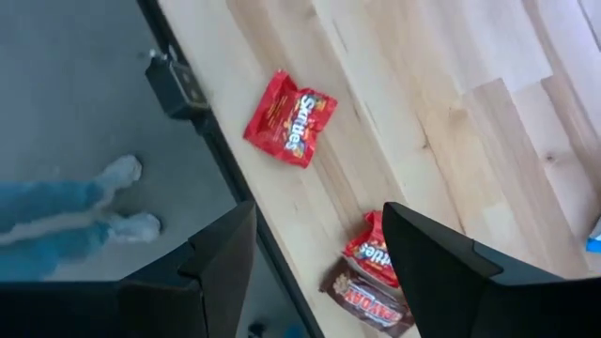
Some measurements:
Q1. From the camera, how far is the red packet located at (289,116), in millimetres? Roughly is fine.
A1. 297

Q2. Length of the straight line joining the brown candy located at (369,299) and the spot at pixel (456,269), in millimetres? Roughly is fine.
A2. 261

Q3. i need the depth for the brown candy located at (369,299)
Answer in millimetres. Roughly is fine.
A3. 300

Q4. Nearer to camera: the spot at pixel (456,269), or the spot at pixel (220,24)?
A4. spot at pixel (456,269)

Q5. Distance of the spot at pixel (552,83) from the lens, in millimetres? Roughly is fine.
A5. 290

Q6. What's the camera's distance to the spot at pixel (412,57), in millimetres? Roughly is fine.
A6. 299

